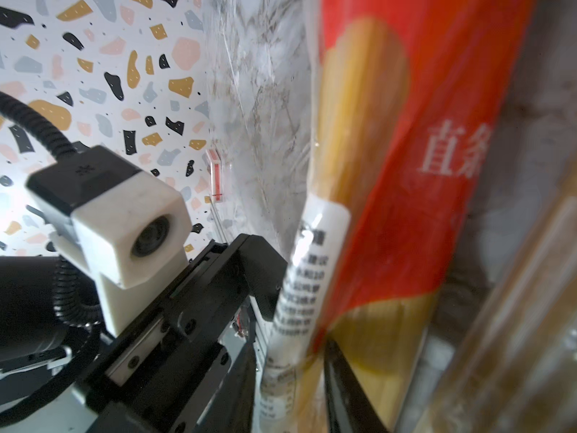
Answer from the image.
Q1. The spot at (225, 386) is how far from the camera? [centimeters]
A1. around 7.1 cm

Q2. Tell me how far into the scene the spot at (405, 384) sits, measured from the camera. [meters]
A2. around 0.100 m

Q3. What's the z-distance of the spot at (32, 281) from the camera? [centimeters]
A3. around 14.0 cm

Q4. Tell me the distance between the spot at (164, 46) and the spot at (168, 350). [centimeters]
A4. around 58.1 cm

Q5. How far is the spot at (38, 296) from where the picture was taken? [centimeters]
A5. around 13.9 cm

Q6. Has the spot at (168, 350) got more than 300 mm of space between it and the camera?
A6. no

